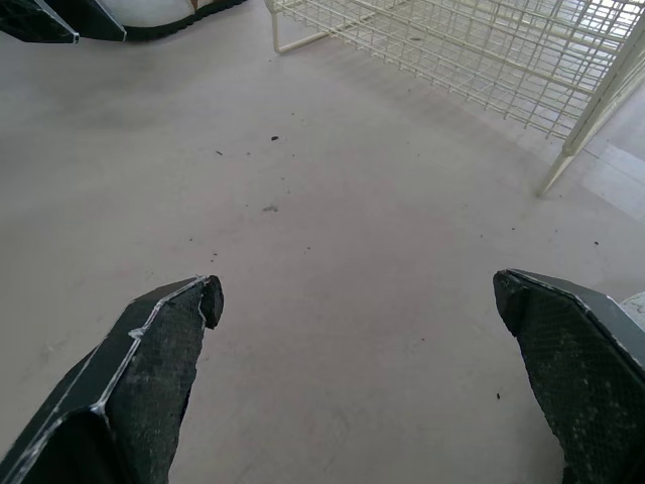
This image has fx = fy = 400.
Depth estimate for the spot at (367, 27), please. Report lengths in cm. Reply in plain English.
Relative to the camera, the spot at (367, 27) sits at a depth of 37.3 cm.
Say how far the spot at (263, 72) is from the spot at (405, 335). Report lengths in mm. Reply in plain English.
From the spot at (263, 72) to the spot at (405, 335) it is 253 mm.
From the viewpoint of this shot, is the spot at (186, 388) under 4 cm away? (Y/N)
N
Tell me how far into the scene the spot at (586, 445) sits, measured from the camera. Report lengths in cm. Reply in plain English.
Seen from the camera, the spot at (586, 445) lies at a depth of 6.9 cm.
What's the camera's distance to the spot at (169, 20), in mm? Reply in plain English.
The spot at (169, 20) has a depth from the camera of 349 mm.
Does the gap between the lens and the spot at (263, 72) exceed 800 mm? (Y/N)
N
